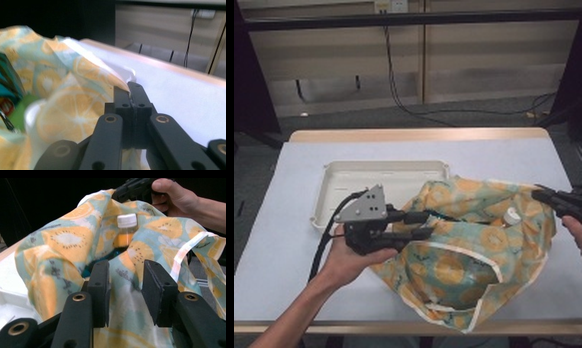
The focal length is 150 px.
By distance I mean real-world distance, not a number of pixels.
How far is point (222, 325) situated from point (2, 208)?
4.911 feet

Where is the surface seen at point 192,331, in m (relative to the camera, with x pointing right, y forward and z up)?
(0.028, 0.054, -0.024)

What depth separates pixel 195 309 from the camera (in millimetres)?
62

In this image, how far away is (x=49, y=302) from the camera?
9.1cm

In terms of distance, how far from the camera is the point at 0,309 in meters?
0.30

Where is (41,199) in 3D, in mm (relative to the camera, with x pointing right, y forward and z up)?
(-616, 1301, 543)

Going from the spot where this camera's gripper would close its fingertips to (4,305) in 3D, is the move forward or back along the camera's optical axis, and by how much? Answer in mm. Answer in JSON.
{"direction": "forward", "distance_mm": 195}

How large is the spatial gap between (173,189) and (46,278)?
0.871 feet

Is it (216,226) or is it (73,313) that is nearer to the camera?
(73,313)

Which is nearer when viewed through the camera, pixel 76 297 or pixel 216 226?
pixel 76 297

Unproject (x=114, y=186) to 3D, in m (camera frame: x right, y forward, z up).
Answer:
(0.012, 1.096, 0.551)

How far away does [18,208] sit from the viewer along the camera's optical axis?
1259 millimetres

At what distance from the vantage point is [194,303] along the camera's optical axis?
0.07 metres

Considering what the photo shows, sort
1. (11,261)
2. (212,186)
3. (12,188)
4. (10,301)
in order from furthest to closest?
(12,188)
(212,186)
(11,261)
(10,301)

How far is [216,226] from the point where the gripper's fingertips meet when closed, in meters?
0.31

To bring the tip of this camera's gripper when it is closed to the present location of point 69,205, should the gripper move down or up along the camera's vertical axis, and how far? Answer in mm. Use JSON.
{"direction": "up", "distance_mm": 487}

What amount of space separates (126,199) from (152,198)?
0.06 metres

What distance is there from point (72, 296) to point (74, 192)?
1.29 metres

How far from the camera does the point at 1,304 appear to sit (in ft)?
1.01

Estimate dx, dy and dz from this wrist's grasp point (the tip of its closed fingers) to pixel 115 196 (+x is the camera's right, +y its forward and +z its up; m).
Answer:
(-0.004, 0.159, 0.127)

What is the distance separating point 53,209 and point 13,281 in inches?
44.04

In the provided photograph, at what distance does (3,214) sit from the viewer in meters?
1.19

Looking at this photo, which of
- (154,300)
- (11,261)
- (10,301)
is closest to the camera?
(154,300)

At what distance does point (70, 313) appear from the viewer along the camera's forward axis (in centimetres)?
6.0

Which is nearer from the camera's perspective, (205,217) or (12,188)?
(205,217)

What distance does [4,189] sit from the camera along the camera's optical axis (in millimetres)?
1137

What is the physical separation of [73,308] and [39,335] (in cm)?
1.7
